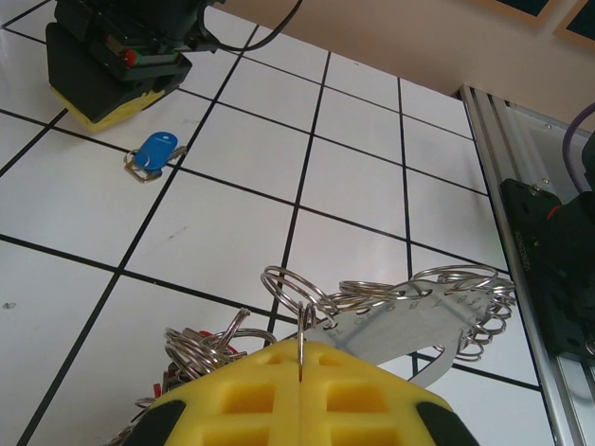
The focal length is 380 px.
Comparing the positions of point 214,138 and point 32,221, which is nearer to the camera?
point 32,221

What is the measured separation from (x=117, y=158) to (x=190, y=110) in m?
0.090

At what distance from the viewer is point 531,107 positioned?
0.575 m

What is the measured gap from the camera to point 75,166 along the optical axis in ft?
0.880

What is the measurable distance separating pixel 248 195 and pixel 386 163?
0.157 meters

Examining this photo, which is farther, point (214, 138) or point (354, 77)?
point (354, 77)

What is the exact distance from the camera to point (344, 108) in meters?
0.423

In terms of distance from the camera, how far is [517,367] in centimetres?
27.2

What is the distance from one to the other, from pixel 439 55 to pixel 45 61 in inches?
19.18

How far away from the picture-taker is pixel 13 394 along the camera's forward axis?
0.178 m

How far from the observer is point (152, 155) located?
28.6cm

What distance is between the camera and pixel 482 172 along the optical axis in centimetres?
42.8

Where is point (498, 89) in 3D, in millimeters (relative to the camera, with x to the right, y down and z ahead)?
(304, -202, 562)

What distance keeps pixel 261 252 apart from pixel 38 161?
0.171 m

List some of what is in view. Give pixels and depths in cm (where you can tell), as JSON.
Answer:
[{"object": "little ring", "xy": [139, 169]}, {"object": "keyring", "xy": [421, 321]}, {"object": "aluminium rail", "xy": [512, 240], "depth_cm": 36.1}]

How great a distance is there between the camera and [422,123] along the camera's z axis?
1.487ft

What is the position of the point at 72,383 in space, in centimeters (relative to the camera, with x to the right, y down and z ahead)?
(-11.4, 8.1, 18.7)

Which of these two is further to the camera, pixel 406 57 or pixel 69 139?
pixel 406 57
